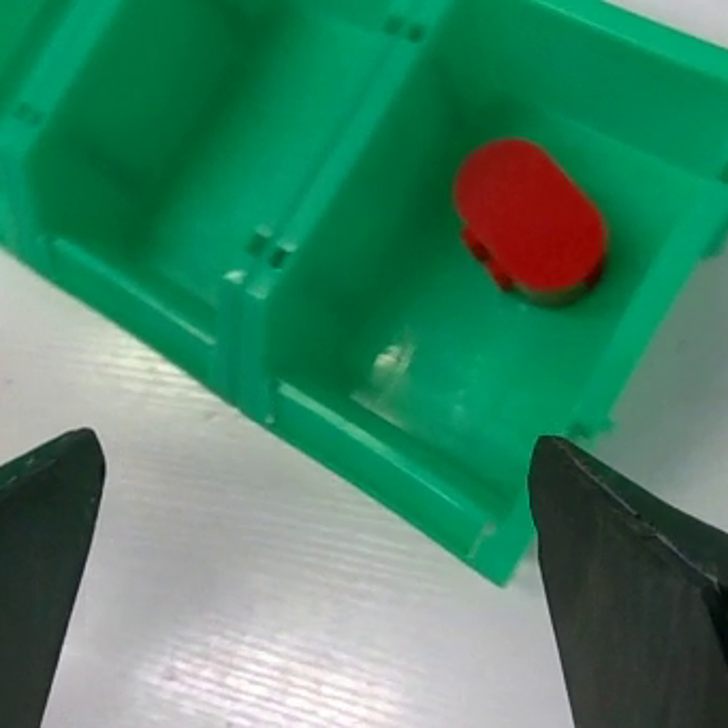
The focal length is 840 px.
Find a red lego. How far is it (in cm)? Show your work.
Location: (530, 225)
Edge pixels: (474, 155), (583, 292)
Span in pixels = sqrt((583 - 474)**2 + (292 - 155)**2) = 175 px
Physical span ~ 6.4 cm
Depth = focal length * physical span / span in pixels = 840 * 6.4 / 175 = 30.7 cm
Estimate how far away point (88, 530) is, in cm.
14.6
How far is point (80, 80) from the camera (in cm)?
31.9
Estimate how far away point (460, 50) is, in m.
0.30
